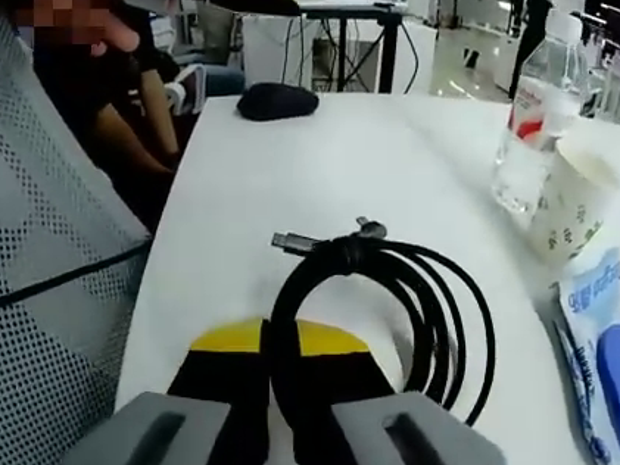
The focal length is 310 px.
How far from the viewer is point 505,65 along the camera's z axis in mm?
3030

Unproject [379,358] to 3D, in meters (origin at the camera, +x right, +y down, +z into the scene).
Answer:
(0.036, 0.065, 0.149)

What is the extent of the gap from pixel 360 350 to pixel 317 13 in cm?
55.0

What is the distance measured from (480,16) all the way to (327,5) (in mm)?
5336

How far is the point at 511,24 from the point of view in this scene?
10.622ft

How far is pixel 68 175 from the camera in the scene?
139 mm

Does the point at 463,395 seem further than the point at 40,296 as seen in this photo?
Yes

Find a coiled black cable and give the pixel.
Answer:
[390,289]

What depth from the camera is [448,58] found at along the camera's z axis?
3989mm

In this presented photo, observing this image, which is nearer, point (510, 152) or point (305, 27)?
point (510, 152)

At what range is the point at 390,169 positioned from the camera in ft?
0.92

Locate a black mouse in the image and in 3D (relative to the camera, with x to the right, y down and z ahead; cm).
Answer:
[279, 100], at (-3.5, -15.5, 34.3)

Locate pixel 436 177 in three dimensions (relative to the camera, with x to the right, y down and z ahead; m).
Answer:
(0.120, -0.049, 0.274)

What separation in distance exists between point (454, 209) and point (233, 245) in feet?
0.58

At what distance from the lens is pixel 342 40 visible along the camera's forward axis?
128.5 centimetres

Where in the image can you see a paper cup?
(575, 202)

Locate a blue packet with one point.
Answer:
(619,362)

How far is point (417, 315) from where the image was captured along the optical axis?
152 mm

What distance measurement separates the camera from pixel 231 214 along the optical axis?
0.735 feet

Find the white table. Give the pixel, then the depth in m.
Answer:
[289, 171], 0.268 m

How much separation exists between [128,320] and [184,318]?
1.83 inches

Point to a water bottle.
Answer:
(533, 128)

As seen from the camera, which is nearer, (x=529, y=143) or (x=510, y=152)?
(x=529, y=143)
